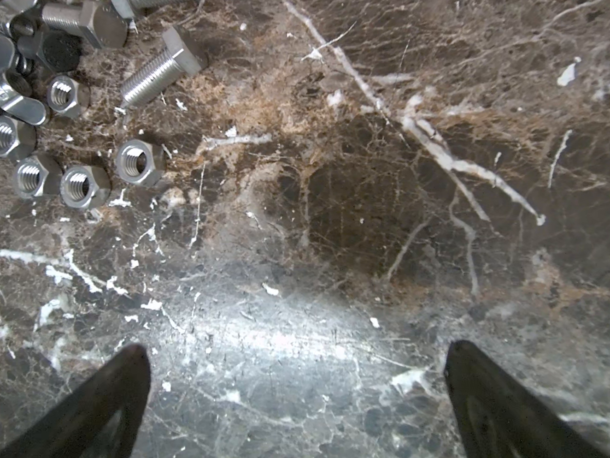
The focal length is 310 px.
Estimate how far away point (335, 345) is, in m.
0.166
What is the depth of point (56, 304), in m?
0.197
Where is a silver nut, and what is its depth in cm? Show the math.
Pixel: (85, 187)
Endpoints: (60, 187), (110, 187)
Span in pixels = 110 - 60 = 50 px
Actual span ~ 2.9 cm
Distance = focal length * actual span / span in pixels = 310 * 2.9 / 50 = 18.0 cm
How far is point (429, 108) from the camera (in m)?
0.163
